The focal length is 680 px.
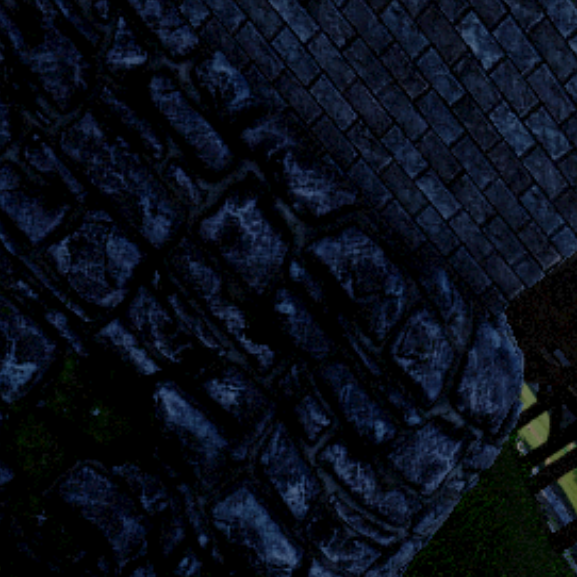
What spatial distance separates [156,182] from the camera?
6.02 metres

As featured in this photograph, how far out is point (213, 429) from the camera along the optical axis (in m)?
6.04

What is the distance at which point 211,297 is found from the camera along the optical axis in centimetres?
599

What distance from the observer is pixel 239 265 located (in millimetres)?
5915

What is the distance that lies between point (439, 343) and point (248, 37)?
2.82m

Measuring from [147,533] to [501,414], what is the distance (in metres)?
3.39

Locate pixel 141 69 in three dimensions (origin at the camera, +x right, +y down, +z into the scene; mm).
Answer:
(-1092, -1620, 6031)

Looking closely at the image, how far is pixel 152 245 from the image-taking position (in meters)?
6.02

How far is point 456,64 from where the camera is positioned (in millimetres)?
5583

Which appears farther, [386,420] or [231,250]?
[231,250]

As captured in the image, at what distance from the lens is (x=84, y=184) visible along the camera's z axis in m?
6.20

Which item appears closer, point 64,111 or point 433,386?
point 433,386

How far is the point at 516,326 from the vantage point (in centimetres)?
1511

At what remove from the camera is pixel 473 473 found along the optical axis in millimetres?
6022

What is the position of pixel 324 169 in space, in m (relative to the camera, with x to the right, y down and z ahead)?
(0.33, -0.92, 5.94)

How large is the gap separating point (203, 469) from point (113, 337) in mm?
1364

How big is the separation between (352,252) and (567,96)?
6.68ft

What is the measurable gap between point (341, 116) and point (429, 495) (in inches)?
128

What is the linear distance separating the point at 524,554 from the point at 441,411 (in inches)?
261

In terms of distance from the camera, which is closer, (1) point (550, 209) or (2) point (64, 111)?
(1) point (550, 209)

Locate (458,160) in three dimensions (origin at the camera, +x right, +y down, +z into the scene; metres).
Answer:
(1.40, -0.99, 5.70)
